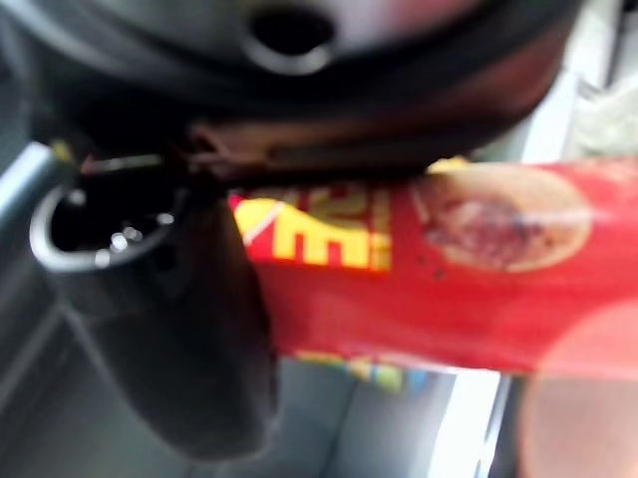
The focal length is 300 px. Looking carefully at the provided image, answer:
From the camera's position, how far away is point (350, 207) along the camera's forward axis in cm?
7.7

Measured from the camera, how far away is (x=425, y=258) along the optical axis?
0.073 metres

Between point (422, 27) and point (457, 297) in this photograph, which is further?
point (457, 297)

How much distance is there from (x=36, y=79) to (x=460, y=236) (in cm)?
8.4

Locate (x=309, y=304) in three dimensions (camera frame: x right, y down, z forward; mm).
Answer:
(-2, 14, 76)

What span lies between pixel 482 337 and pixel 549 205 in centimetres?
3.7

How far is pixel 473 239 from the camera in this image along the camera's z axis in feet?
0.240

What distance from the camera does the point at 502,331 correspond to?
0.074 m

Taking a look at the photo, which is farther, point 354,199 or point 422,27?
point 354,199

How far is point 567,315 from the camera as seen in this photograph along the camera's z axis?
0.072 meters

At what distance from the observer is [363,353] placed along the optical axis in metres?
0.079

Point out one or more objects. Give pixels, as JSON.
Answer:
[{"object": "red can", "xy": [449, 270]}]

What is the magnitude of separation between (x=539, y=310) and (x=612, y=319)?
1.8 cm

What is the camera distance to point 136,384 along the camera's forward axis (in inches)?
2.45

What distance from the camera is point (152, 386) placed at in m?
0.063

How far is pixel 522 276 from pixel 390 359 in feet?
0.126

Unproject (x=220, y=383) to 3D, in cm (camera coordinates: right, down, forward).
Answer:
(-2.1, 2.9, 6.6)
